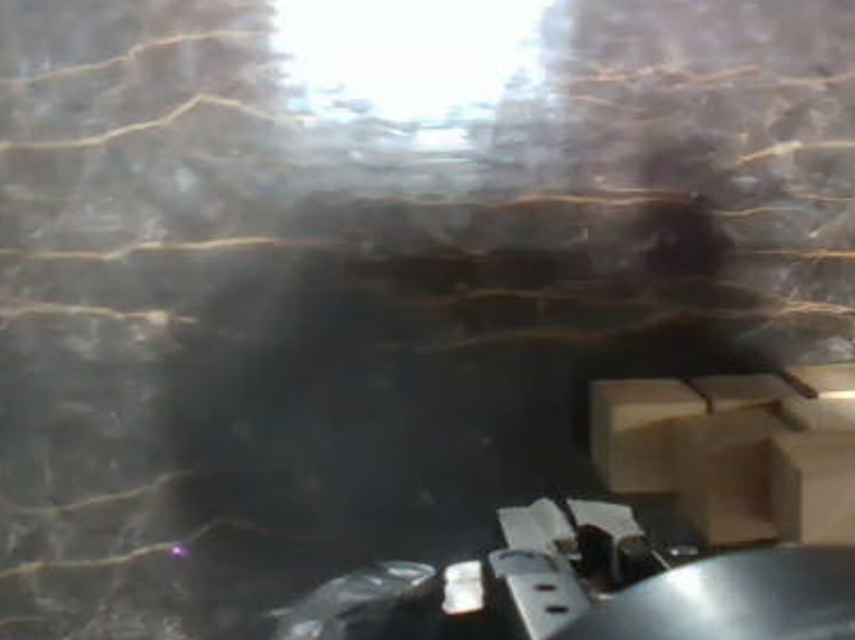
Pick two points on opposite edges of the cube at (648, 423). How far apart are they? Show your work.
Actual size ≈ 3.7 cm
Edge pixels: (648, 381), (648, 491)
Apparent size = 491 − 381 = 110 px
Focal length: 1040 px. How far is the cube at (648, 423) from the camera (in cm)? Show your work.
Distance = focal length × actual size / apparent size = 1040 × 3.7 / 110 = 35.0 cm
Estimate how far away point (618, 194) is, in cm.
34.5
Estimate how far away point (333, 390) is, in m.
0.359
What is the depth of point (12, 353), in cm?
35.6
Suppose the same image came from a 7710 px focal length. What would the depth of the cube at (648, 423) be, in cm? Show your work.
Distance = focal length × actual size / apparent size = 7710 × 3.7 / 110 = 259.3 cm
